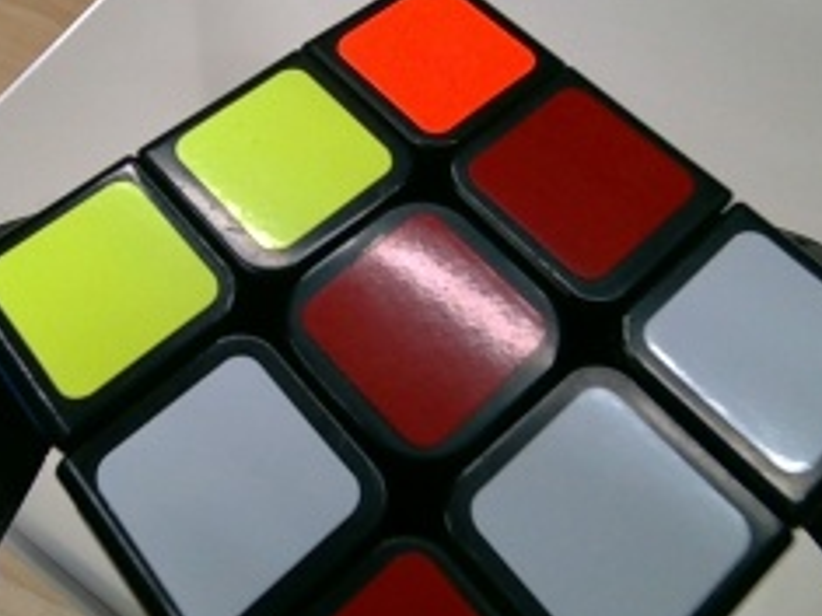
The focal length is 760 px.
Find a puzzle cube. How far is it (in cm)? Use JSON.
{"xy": [417, 334], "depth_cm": 6.8}
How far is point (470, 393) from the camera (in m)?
0.066
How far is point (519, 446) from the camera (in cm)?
6.4
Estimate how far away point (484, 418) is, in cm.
6.5
